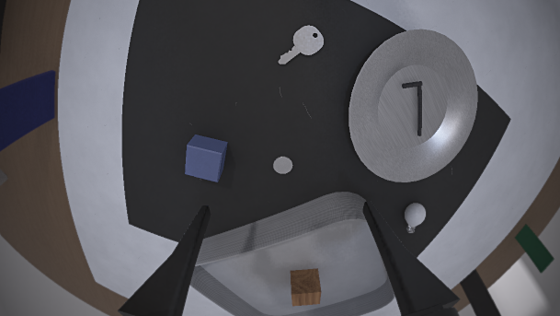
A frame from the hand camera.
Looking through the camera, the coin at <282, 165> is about 21.5 centimetres away.
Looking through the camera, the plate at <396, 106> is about 18.5 centimetres away.
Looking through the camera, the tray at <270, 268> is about 29.3 centimetres away.
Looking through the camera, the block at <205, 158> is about 18.6 centimetres away.
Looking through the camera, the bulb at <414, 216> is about 22.5 centimetres away.
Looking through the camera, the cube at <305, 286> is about 26.9 centimetres away.
